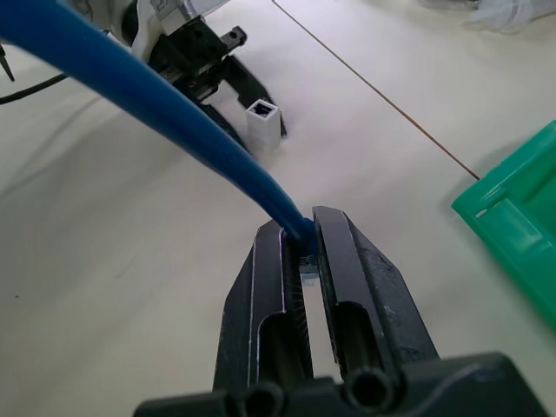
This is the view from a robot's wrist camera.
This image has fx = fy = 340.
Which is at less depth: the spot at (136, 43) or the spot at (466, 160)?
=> Pretty sure it's the spot at (136, 43).
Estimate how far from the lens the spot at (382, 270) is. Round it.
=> The spot at (382, 270) sits about 3 inches away.
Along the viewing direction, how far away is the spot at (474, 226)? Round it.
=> Around 8 inches.
